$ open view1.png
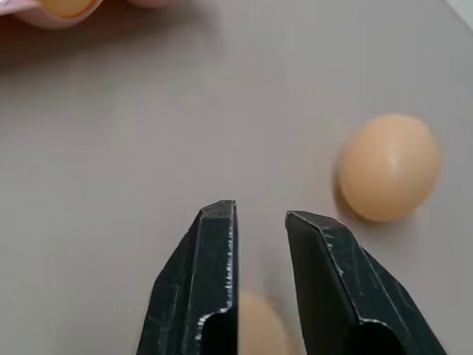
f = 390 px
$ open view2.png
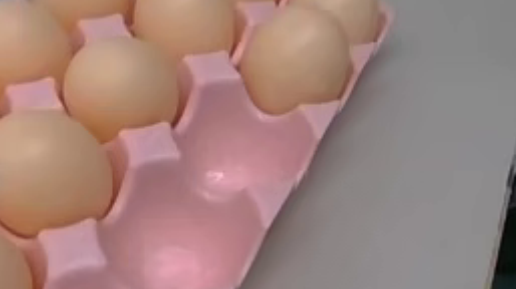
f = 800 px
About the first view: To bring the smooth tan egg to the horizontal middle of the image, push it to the left.
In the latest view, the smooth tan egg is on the left.
